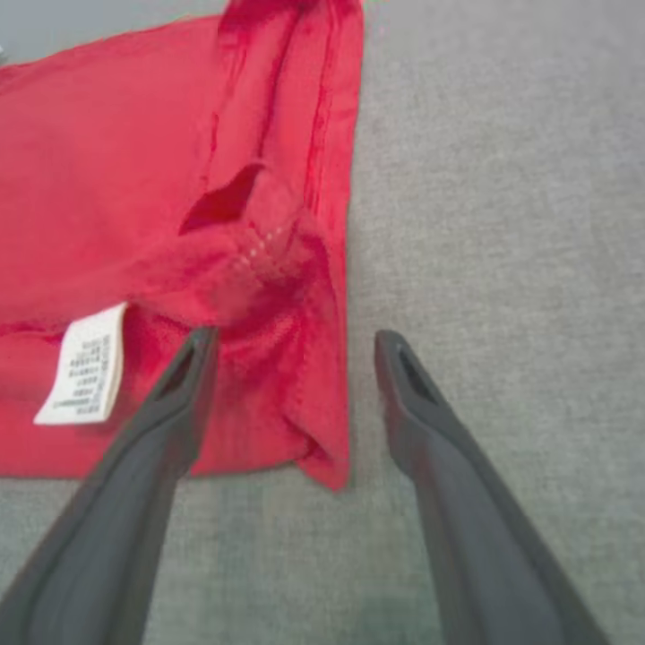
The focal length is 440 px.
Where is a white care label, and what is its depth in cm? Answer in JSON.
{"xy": [78, 404], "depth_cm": 10.9}
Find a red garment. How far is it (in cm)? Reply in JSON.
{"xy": [94, 177], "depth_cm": 18.9}
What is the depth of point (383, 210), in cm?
14.5
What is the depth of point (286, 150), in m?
0.166
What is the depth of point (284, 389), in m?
0.119
